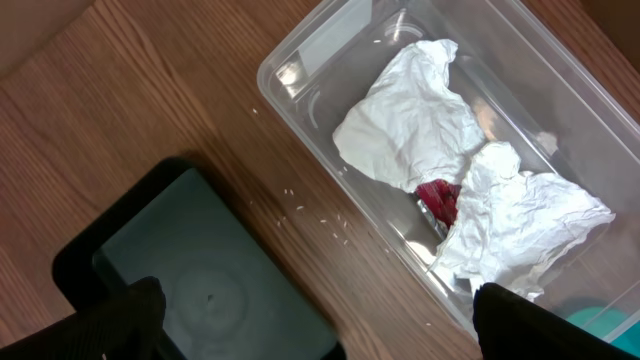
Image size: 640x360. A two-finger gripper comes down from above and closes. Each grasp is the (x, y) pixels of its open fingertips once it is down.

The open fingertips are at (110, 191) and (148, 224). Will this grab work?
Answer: Yes

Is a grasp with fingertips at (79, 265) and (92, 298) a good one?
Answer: No

